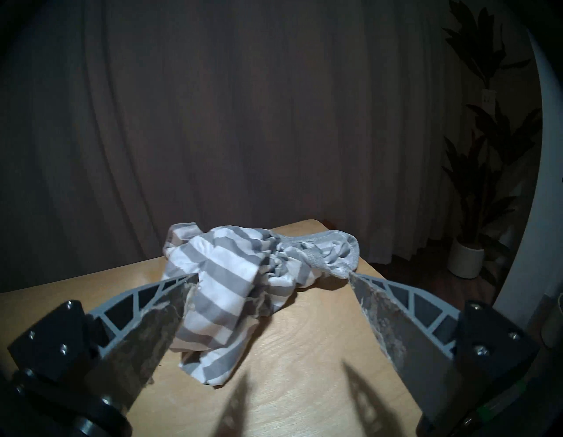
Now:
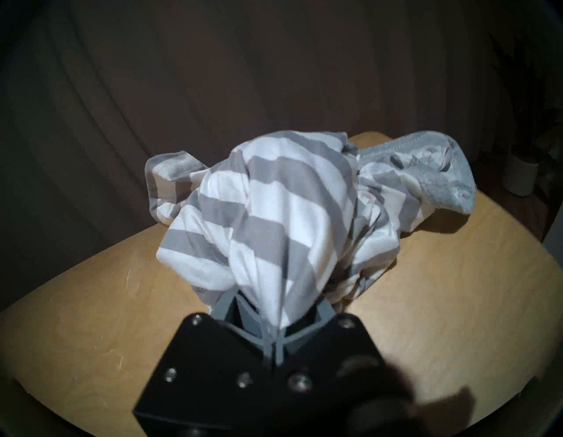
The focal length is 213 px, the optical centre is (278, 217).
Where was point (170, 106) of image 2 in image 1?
[170, 170]
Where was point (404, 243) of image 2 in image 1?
[303, 292]
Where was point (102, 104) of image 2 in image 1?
[115, 153]
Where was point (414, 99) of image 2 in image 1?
[366, 196]
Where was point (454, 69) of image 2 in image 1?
[406, 173]
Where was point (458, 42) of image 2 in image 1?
[413, 150]
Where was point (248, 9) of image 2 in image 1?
[248, 111]
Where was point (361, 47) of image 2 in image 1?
[328, 152]
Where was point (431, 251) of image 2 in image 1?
[317, 298]
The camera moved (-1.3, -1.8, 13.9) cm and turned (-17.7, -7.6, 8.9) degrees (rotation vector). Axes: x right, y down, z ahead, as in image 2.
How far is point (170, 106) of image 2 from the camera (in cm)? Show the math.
In image 1: (170, 170)
Lens distortion: too large to triangulate
Estimated depth ~ 63.0 cm
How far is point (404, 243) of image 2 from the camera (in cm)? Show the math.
In image 1: (303, 292)
Lens distortion: small
With the camera's turn undone = (303, 292) rotated by (17.7, 7.6, -8.9) degrees = (336, 218)
Disparity in x = 336 - 404 = -68 px
Pixels from centre = 336 - 278 = 58 px
Depth = (focal length * move right - pixels from centre * move ahead) / disparity = (213 * (-1.3) - 58 * 13.9) / (-68) = (-276.9 - 806.2) / (-68) = -1083.1 / (-68) = 15.9 cm
